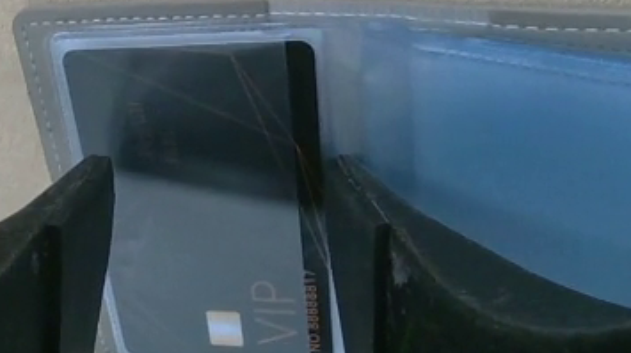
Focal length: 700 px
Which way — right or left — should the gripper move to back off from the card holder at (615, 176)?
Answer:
left
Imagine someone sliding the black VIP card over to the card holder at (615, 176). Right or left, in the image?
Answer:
right
